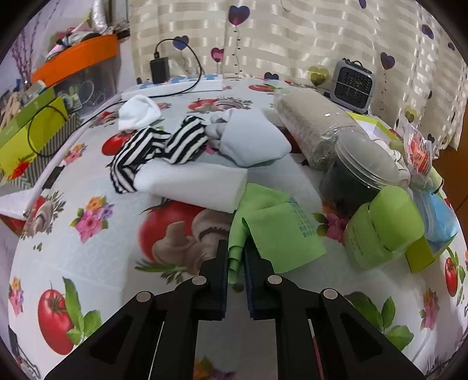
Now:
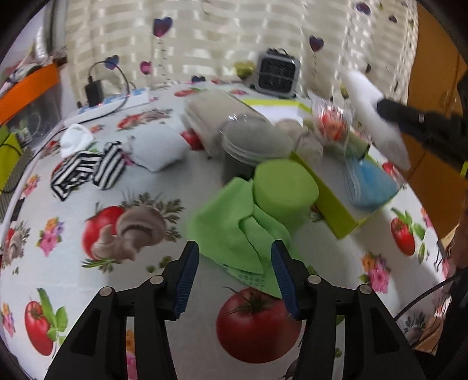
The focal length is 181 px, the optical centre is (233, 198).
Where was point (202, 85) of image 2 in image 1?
[276, 83]
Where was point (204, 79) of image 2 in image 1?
[277, 78]
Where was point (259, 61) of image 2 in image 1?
[338, 69]
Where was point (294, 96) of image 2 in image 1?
[366, 113]
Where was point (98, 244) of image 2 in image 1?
[163, 244]
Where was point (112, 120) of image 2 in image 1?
[180, 101]
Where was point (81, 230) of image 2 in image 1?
[139, 220]
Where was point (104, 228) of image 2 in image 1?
[174, 224]
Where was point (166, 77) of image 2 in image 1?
[239, 68]
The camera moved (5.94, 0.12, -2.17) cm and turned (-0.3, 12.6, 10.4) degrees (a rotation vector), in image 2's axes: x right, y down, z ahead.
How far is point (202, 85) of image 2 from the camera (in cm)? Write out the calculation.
Match in image 1: (276, 83)
Lens distortion: too large to triangulate
Depth ≈ 46.0 cm
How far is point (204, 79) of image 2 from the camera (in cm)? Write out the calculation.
Match in image 1: (277, 78)
Lens distortion: too large to triangulate
Depth ≈ 48.2 cm
